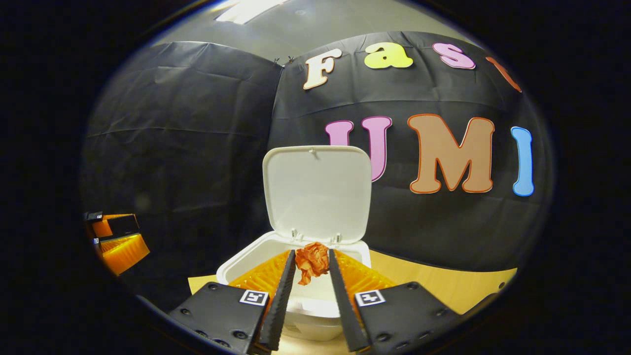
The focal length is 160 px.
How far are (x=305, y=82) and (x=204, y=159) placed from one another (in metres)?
0.779

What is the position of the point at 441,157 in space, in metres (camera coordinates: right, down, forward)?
(0.439, -0.136, 0.399)

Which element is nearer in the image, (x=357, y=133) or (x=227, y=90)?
(x=357, y=133)

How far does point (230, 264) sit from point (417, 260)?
2.195 feet

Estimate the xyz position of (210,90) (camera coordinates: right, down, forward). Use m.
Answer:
(-0.636, -0.739, 0.689)

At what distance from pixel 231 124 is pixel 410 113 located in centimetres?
92.9

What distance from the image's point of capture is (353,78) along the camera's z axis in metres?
0.542

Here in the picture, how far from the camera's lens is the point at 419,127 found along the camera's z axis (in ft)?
1.412

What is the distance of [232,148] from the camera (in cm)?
86.8

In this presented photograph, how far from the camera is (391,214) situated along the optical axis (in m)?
0.580

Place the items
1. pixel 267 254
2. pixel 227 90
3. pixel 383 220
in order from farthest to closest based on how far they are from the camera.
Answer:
pixel 227 90 → pixel 383 220 → pixel 267 254

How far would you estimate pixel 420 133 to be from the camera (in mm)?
435

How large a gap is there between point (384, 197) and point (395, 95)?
0.465 meters

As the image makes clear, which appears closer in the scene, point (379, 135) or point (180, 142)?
point (379, 135)

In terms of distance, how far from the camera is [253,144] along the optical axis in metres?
0.955

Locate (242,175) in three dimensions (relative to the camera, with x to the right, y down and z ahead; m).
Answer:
(-0.426, -0.124, 0.961)

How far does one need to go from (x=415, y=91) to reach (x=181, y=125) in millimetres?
1196

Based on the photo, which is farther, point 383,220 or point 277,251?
point 383,220

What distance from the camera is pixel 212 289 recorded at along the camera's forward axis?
0.204ft

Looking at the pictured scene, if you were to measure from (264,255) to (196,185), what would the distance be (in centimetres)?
83.7

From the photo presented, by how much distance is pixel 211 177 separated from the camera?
0.867 m

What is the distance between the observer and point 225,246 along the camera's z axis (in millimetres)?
1023

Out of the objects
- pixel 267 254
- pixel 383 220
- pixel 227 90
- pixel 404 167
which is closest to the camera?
pixel 267 254
